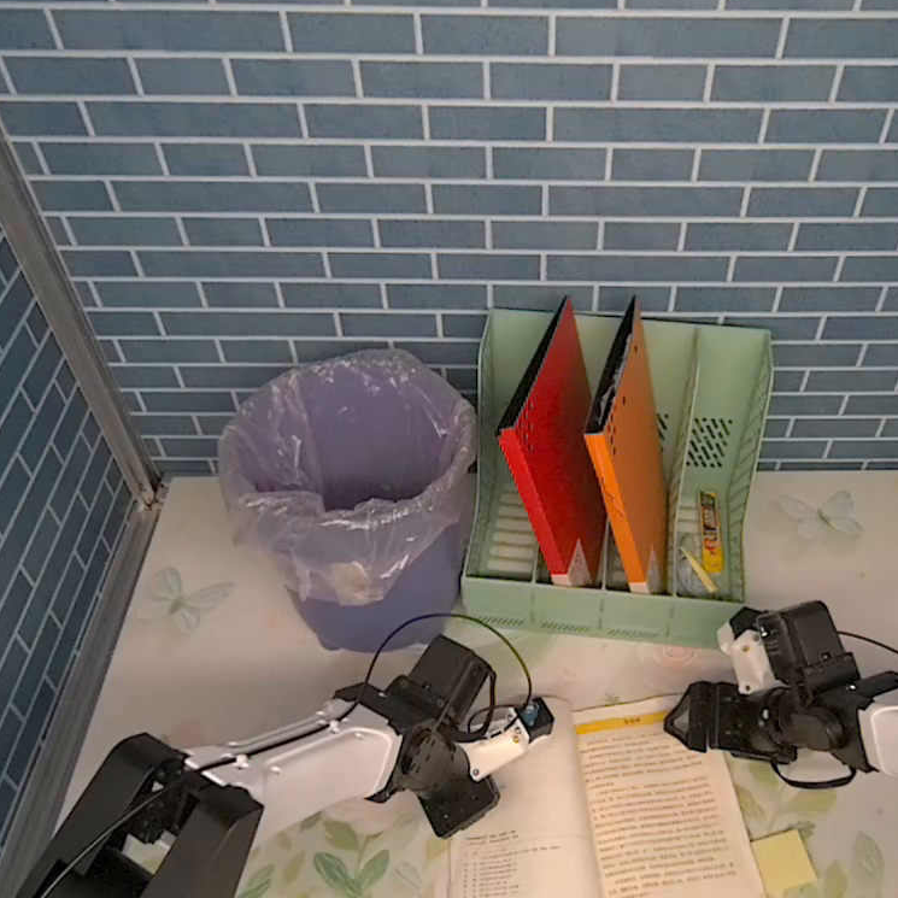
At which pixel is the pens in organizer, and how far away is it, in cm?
(711, 559), 112.8 cm
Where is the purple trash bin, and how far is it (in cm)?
(347, 477), 104.0 cm
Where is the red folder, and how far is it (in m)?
(551, 441), 0.873 m
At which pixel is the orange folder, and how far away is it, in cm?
(621, 428), 87.9 cm
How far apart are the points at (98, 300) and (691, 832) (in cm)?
90.4
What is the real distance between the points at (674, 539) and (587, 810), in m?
0.369
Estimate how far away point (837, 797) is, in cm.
93.7
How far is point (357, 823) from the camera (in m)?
0.920
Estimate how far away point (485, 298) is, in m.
1.050
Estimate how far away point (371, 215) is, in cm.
96.6
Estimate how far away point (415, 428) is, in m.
0.988
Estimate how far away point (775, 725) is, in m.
0.813
